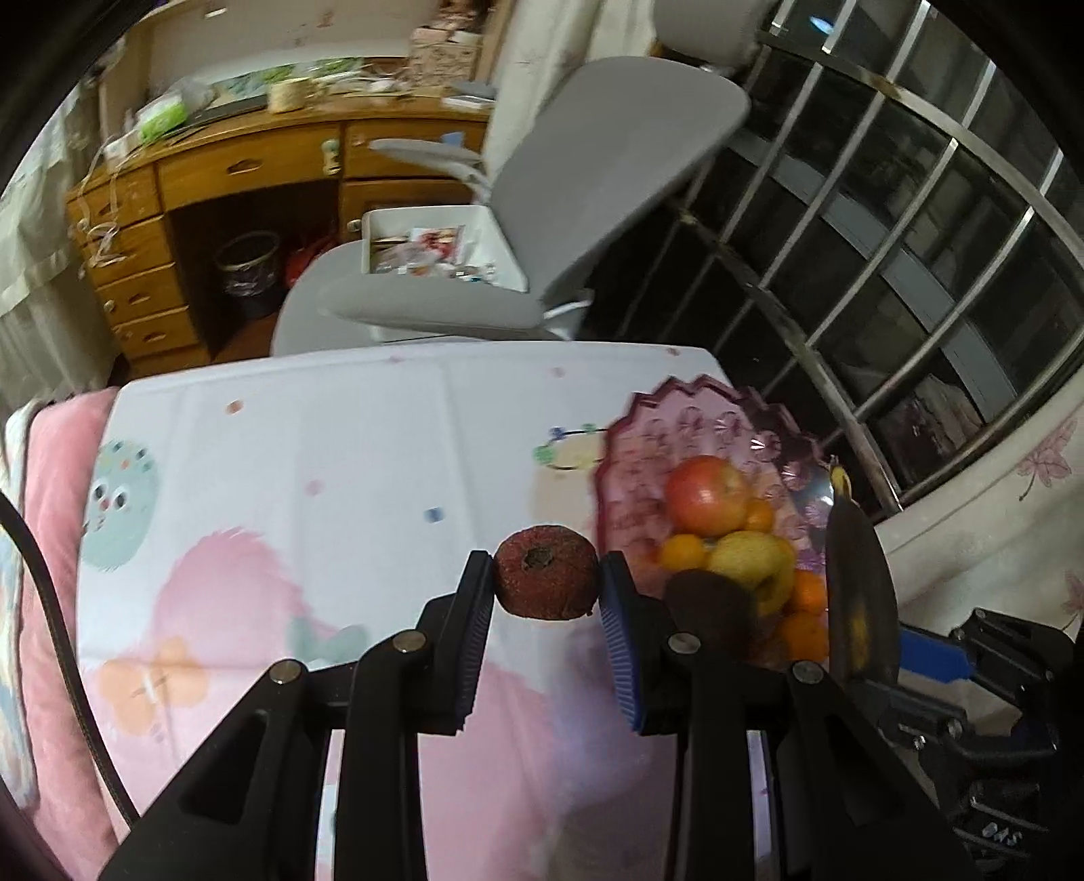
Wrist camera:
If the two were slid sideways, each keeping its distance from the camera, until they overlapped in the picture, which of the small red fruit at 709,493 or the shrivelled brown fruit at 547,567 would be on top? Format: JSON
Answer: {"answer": "the shrivelled brown fruit"}
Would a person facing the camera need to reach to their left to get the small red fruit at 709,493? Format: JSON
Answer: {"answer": "yes"}
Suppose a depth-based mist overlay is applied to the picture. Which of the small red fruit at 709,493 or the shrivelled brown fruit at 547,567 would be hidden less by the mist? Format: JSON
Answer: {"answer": "the shrivelled brown fruit"}
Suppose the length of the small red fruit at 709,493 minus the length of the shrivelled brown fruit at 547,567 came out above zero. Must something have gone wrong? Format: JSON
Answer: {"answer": "no"}
